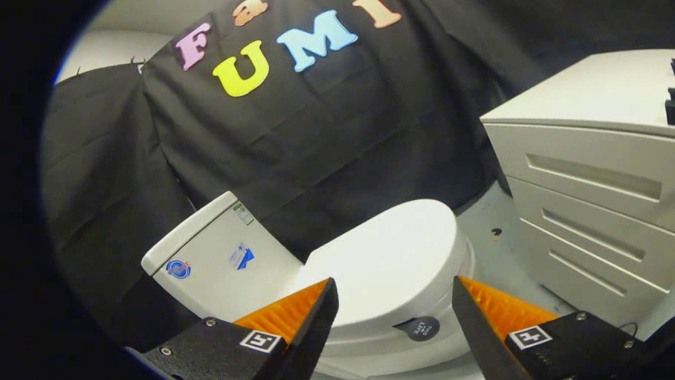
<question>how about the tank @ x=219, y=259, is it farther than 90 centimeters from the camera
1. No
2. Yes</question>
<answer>1</answer>
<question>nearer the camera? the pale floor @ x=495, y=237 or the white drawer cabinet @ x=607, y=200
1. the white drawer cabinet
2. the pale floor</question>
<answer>1</answer>
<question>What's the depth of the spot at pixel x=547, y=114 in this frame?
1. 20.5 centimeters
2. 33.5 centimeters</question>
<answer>1</answer>
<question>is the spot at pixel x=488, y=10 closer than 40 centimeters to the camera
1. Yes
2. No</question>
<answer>2</answer>
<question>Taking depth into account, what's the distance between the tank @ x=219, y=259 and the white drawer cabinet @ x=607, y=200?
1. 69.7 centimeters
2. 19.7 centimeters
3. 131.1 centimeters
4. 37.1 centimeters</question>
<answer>1</answer>
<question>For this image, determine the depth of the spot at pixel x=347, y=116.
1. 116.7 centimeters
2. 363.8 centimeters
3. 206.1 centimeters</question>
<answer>1</answer>
